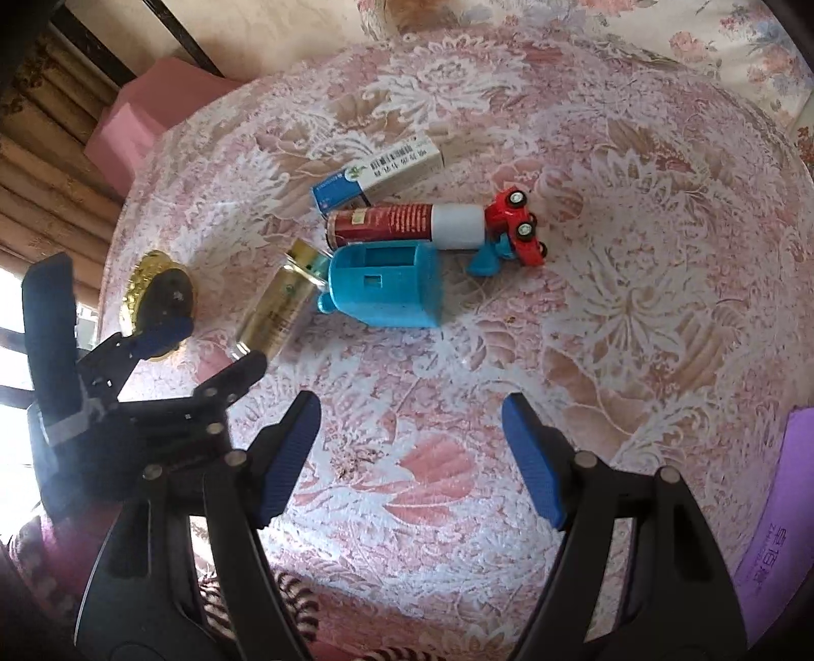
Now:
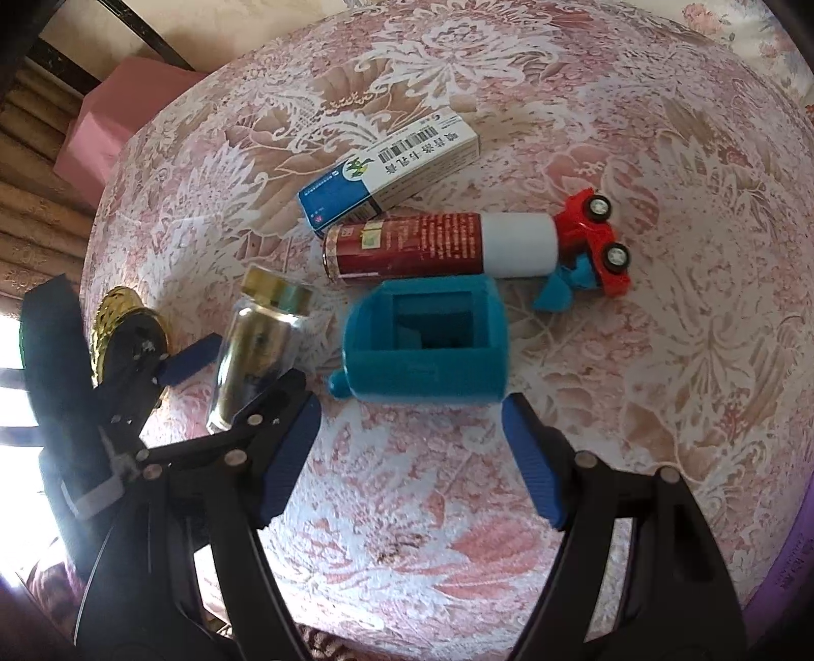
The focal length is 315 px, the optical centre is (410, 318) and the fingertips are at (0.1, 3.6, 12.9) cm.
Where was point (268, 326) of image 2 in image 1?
[299, 282]
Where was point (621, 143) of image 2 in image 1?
[558, 156]
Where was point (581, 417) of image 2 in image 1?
[505, 355]
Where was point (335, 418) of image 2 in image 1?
[321, 351]
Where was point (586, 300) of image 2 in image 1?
[513, 268]
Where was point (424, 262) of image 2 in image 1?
[391, 234]
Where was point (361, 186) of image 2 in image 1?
[356, 185]
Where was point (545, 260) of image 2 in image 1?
[476, 236]
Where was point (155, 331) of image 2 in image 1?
[186, 285]
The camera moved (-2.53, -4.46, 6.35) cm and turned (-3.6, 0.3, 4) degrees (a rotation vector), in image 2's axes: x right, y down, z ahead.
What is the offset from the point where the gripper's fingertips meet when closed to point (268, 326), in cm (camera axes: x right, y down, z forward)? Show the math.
Match in image 1: (299, 282)
Lens distortion: too large to triangulate
Depth ≈ 14.8 cm
Right of the camera ≈ -7.2 cm
Down from the camera ≈ 0.4 cm
From the fingertips = (right, down, depth) − fingertips = (-7.2, 0.4, 14.8) − (0.1, 3.6, 12.9) = (-7.3, -3.2, 1.9) cm
Between the fingers? no
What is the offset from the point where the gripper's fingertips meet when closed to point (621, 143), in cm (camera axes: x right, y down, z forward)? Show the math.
Match in image 1: (558, 156)
Lens distortion: too large to triangulate
Depth ≈ 15.0 cm
Right of the camera ≈ 14.2 cm
Down from the camera ≈ -11.7 cm
From the fingertips = (right, down, depth) − fingertips = (14.2, -11.7, 15.0) − (0.1, 3.6, 12.9) = (14.1, -15.3, 2.1) cm
Between the fingers? no
